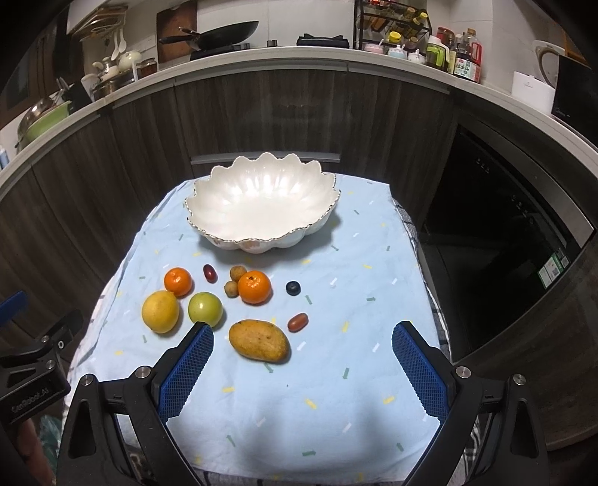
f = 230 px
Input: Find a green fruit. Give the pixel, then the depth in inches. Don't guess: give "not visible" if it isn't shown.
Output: (205, 307), 10.6 inches
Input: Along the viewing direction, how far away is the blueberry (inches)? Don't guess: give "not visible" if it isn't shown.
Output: It's about 12.9 inches away.
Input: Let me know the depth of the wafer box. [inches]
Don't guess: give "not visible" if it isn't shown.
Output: not visible
